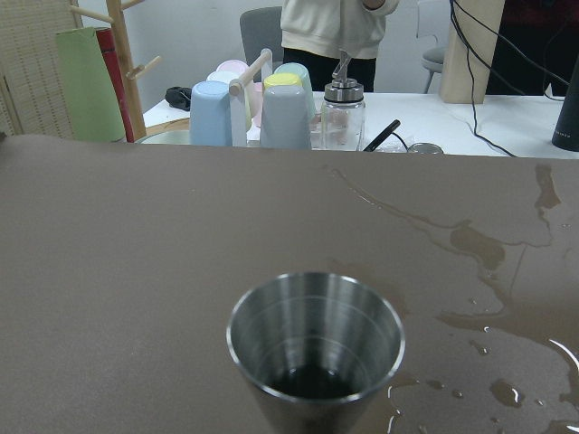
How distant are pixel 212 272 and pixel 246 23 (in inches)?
73.33

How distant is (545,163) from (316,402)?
19.61 inches

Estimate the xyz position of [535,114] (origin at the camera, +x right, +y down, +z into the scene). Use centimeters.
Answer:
(56.8, -24.4, 97.3)

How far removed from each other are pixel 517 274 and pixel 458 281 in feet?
0.15

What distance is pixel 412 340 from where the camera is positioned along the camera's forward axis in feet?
0.85

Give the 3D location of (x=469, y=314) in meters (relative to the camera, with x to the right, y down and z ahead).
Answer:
(0.119, 0.063, 0.279)

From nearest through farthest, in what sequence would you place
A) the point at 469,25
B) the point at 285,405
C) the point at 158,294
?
1. the point at 285,405
2. the point at 158,294
3. the point at 469,25

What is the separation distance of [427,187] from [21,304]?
37.1 cm

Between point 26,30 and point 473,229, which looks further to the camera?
point 26,30

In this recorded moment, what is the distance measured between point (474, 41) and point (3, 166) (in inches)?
38.16

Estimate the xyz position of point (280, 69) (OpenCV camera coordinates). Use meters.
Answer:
(-0.016, -0.238, 0.666)

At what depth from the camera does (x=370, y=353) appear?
12.4 cm

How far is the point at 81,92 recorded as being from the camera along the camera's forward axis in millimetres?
566

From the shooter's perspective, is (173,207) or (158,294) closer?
(158,294)

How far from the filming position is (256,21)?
193.3 cm

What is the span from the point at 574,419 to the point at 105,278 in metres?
0.31

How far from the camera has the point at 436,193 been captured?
0.43 m

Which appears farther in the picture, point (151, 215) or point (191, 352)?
point (151, 215)

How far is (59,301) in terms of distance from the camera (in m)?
0.29

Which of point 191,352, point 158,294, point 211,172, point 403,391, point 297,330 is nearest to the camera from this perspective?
point 297,330

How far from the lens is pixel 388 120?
950mm

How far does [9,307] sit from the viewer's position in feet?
0.94

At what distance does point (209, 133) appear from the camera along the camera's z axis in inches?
22.75
